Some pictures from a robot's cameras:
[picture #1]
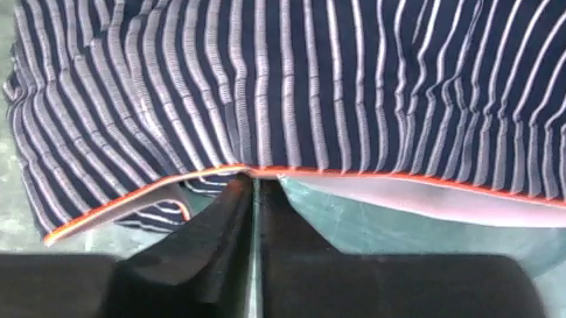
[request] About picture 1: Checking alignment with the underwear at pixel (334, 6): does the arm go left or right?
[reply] right
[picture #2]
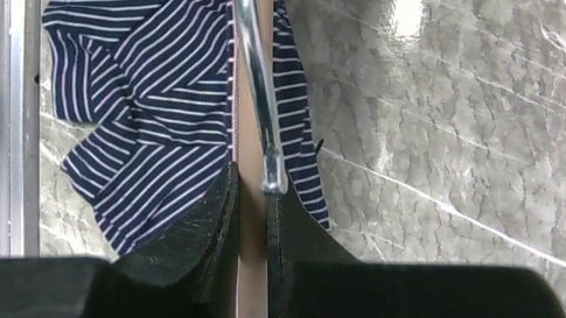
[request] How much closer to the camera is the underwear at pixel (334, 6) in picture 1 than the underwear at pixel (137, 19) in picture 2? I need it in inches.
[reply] 5.7 inches
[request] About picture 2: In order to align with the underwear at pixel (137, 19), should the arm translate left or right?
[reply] left
